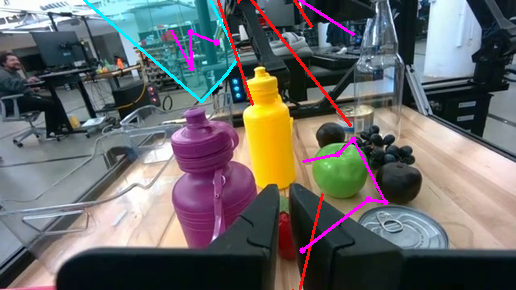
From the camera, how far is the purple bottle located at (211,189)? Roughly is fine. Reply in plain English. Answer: Depth: 8 inches.
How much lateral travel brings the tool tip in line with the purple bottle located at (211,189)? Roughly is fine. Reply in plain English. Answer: 2 inches left or so.
